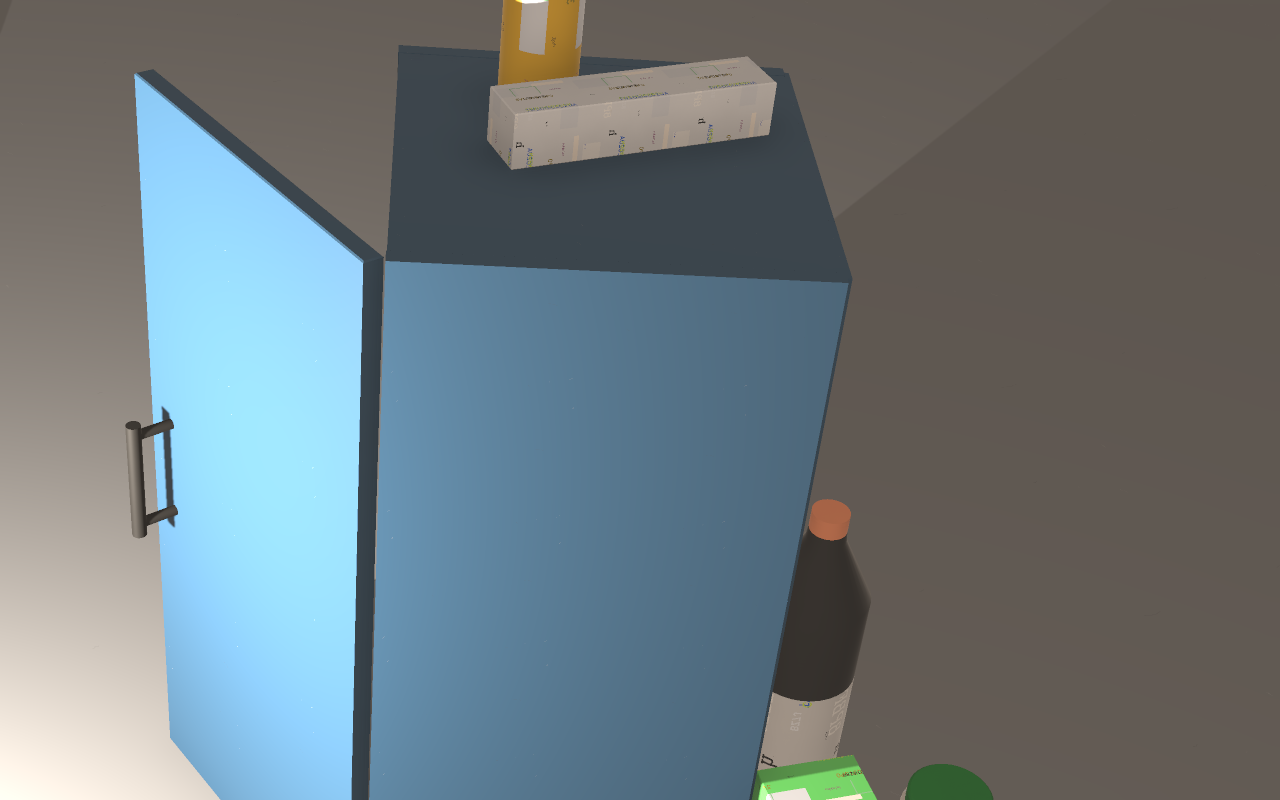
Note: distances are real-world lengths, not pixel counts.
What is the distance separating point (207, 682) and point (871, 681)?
610mm

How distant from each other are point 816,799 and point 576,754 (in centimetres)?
17.7

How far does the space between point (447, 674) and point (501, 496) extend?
15.6 cm

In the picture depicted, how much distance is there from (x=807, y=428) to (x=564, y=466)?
153mm

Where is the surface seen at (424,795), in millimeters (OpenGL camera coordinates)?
(-153, -280, -1364)

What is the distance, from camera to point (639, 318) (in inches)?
45.01

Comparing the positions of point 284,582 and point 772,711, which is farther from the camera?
point 772,711

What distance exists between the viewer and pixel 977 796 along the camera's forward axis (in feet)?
4.979

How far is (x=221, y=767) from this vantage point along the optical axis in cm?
154.5

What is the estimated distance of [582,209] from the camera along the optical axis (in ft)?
3.872

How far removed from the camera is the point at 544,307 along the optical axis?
1134 mm

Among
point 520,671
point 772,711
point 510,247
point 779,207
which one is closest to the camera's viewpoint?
point 510,247

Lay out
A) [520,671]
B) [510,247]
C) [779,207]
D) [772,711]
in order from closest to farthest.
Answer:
[510,247] → [779,207] → [520,671] → [772,711]

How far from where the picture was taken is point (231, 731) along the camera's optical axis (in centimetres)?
150.2

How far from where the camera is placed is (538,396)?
1.171 meters

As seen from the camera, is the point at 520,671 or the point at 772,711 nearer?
the point at 520,671

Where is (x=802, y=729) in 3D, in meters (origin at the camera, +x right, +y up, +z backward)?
(0.129, -0.262, -1.532)

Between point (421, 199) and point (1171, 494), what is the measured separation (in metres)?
1.150

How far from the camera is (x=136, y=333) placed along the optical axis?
82.85 inches

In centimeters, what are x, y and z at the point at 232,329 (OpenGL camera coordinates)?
(-26.9, 4.7, -127.2)

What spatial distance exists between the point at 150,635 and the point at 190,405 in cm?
42.8

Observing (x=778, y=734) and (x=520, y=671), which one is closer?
(x=520, y=671)

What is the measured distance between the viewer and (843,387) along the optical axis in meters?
2.159
